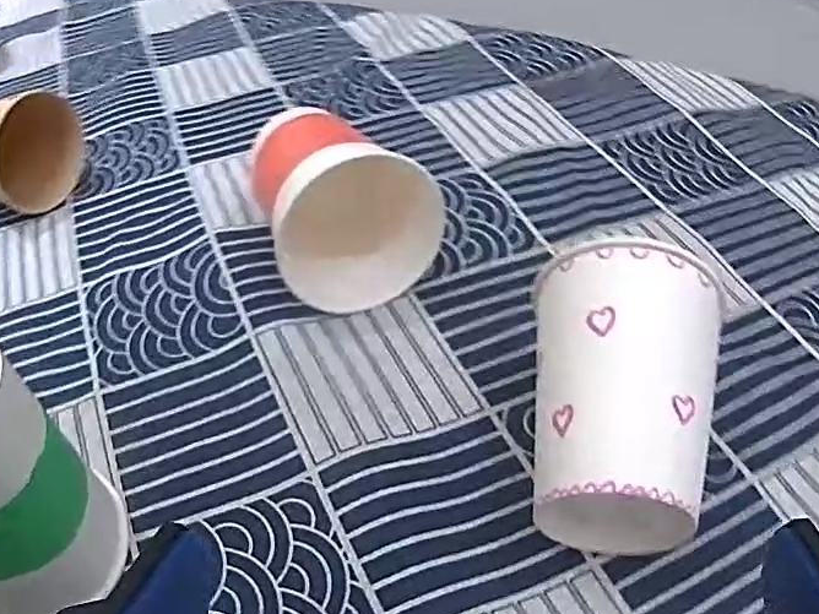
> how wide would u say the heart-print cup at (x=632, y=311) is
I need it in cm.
approx. 5.7 cm
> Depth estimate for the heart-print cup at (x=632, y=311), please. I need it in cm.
approx. 24.2 cm
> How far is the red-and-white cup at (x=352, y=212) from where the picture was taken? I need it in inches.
approx. 11.9 in
